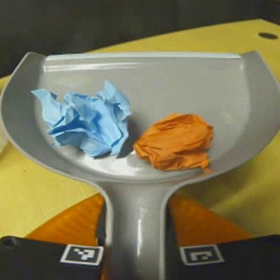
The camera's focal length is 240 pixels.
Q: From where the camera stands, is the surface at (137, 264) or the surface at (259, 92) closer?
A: the surface at (137, 264)
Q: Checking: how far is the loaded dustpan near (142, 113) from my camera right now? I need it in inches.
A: about 7.2 inches
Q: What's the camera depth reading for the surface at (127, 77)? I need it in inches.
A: about 7.6 inches
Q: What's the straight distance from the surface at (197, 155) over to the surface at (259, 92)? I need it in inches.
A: about 3.0 inches
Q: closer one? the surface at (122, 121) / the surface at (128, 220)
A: the surface at (128, 220)
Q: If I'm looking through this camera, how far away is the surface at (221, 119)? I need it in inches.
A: about 6.9 inches
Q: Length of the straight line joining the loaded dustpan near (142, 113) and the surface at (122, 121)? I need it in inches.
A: about 0.9 inches
